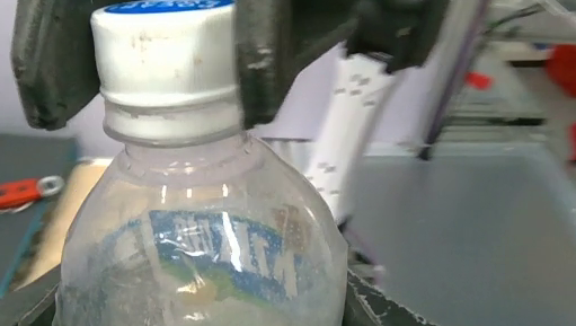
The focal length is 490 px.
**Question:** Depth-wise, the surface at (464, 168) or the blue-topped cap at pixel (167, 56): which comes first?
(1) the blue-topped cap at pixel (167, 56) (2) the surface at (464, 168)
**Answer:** 1

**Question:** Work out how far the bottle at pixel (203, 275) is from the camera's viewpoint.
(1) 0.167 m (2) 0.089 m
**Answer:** 2

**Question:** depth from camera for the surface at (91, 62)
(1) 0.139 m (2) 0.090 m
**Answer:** 2

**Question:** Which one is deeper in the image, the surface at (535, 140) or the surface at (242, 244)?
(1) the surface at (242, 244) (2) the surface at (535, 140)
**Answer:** 2

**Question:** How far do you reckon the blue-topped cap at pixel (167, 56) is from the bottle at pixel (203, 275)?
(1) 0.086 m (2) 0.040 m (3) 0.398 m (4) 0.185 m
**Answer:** 2

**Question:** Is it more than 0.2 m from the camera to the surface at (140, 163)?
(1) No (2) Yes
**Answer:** 1

